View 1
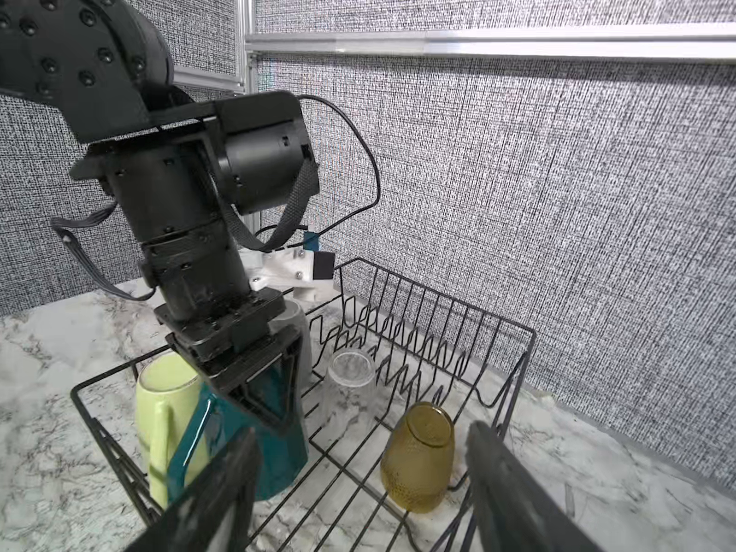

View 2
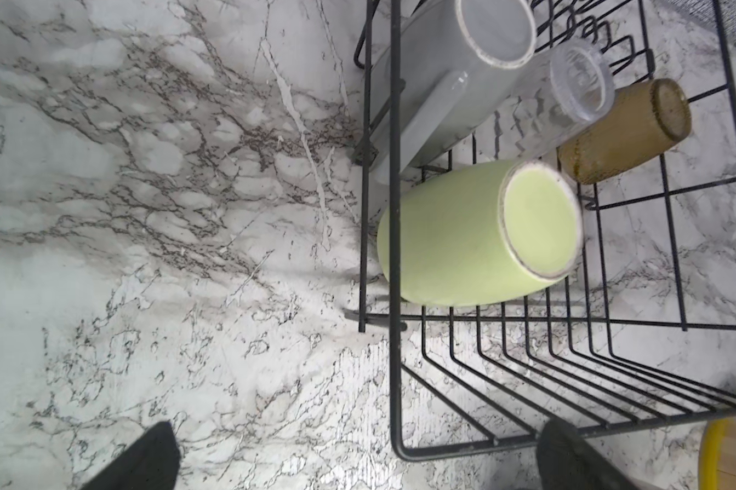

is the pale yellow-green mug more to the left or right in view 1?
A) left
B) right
A
